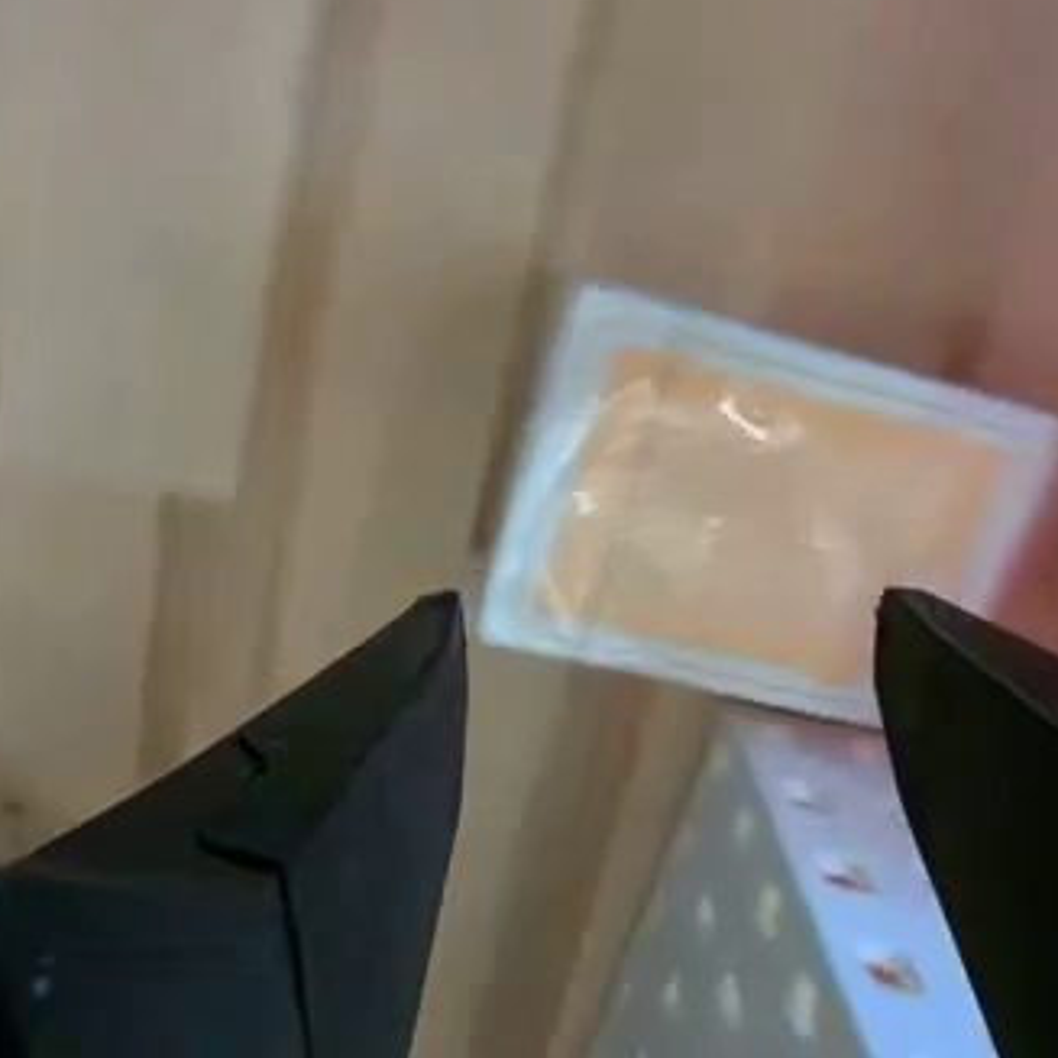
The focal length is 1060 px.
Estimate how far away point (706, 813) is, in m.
0.208
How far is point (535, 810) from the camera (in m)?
0.220
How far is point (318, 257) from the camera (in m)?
0.182
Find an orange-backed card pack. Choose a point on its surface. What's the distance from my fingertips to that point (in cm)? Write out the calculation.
Where the fingertips would meet: at (695, 657), depth ≈ 10.9 cm
Orange-backed card pack: at (761, 477), depth ≈ 18.1 cm
Forward = object depth - fingertip depth = 18.1 - 10.9 = 7.2 cm
Right of the fingertips ≈ 1.8 cm
Down from the fingertips ≈ -1.9 cm
Straight-line distance = √(forward² + right² + down²) = √(7.2² + 1.8² + (-1.9)²) = 7.7 cm
